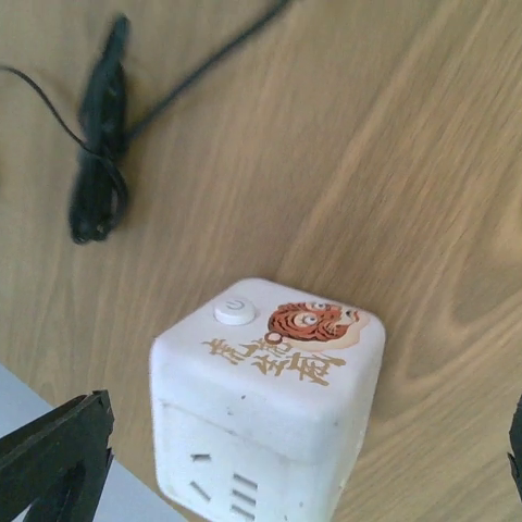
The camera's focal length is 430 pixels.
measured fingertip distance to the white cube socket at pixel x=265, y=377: 0.7 in
